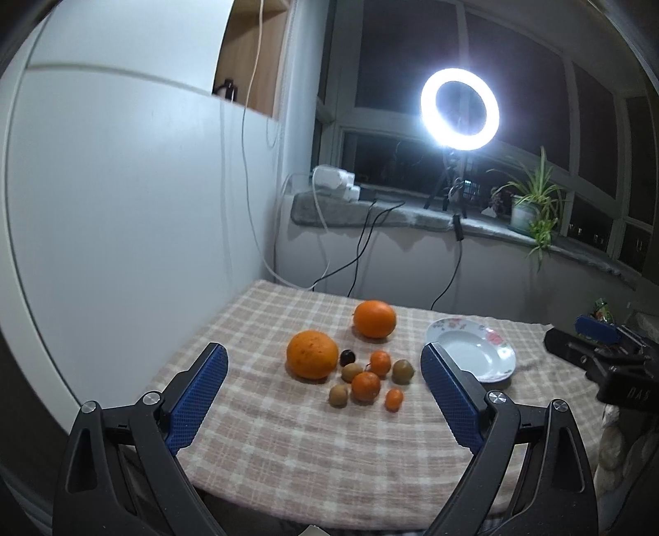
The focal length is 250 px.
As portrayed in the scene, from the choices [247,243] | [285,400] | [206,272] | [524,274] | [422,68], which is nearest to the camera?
[285,400]

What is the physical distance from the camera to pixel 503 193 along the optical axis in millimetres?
1103

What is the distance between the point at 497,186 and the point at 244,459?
156.2 cm

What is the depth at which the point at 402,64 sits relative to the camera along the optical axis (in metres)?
1.021

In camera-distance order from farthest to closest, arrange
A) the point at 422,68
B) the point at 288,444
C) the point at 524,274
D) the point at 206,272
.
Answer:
1. the point at 422,68
2. the point at 524,274
3. the point at 206,272
4. the point at 288,444

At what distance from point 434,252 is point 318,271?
12.88 inches

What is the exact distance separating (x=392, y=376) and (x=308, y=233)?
17.97 inches

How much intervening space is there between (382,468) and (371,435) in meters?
0.046

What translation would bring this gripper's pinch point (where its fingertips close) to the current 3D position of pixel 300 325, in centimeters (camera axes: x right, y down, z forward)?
(-4.4, 5.8, 31.4)

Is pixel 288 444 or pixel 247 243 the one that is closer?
pixel 288 444

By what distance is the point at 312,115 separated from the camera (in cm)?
80.1

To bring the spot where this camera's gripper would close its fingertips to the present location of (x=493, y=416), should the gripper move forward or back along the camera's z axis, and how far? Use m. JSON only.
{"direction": "back", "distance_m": 0.073}

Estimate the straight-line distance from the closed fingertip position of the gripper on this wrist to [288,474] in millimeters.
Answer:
182

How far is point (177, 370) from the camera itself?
0.968 ft

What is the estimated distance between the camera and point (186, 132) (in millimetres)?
278

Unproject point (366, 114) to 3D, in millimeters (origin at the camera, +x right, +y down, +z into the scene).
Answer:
(224, -853, 1160)

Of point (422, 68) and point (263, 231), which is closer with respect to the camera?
point (263, 231)

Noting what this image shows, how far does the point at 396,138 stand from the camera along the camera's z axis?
3.957 ft

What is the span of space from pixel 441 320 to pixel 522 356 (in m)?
0.204

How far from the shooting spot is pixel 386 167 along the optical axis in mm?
1305

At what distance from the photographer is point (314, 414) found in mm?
273

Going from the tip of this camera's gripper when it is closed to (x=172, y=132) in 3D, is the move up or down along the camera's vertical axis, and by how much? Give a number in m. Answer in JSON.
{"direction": "up", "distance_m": 0.222}

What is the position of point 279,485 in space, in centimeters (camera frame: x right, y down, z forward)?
(-4.4, 20.7, 18.1)

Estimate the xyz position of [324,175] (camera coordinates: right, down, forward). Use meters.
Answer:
(0.000, -0.260, 0.642)

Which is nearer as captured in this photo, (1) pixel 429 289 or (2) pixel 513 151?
(1) pixel 429 289

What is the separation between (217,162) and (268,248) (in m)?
0.323

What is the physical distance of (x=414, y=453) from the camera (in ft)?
0.723
